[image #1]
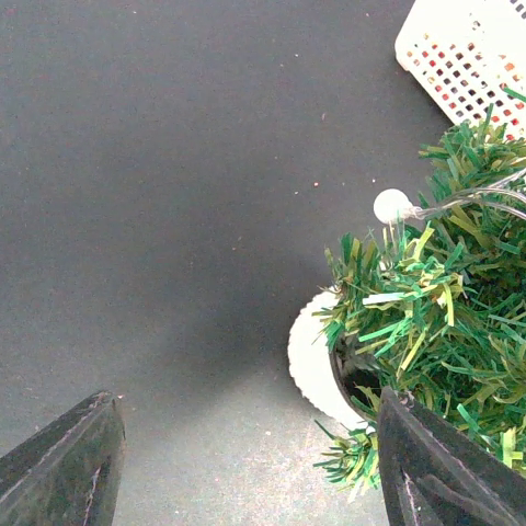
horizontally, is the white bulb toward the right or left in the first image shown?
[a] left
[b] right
[b] right
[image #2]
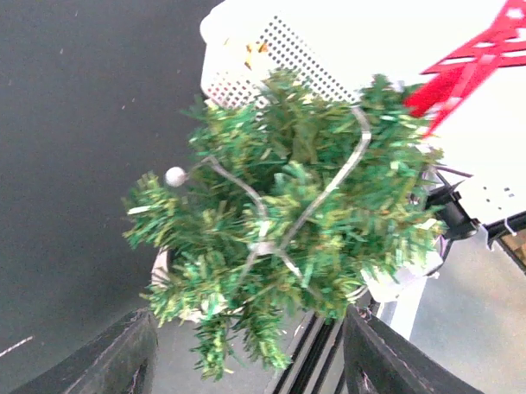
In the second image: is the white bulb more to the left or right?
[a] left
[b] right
[a] left
